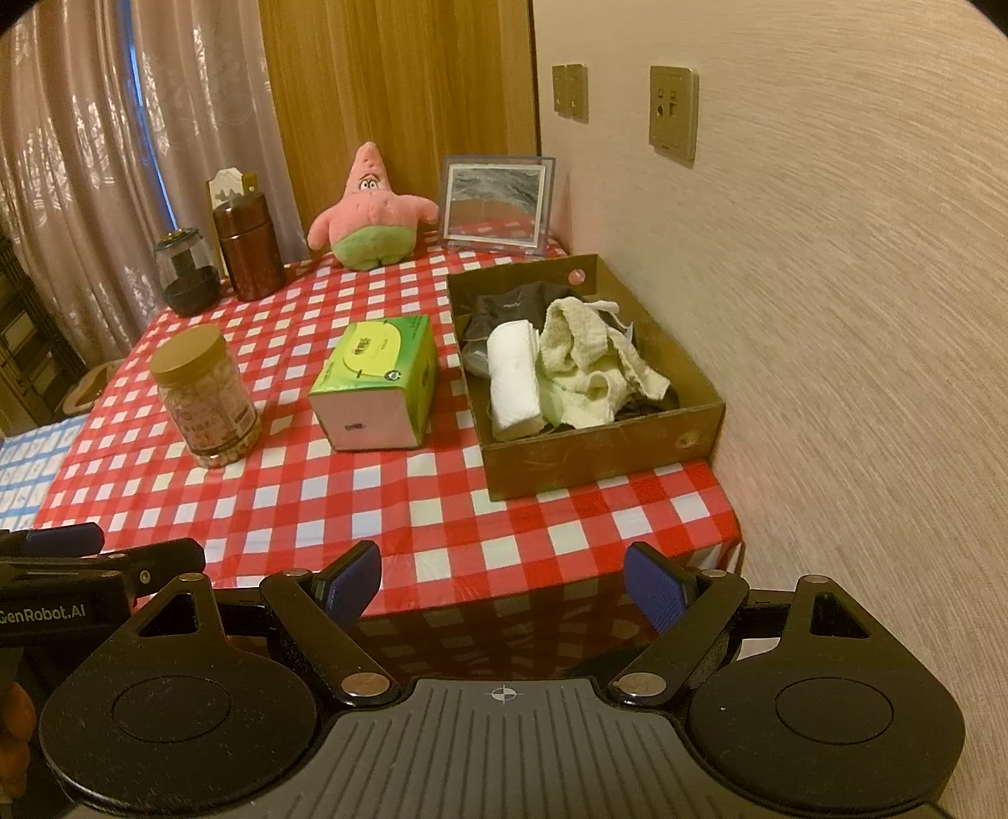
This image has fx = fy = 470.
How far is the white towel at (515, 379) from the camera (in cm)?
46.0
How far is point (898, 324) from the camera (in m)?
0.170
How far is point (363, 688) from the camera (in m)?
0.060
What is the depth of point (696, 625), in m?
0.077
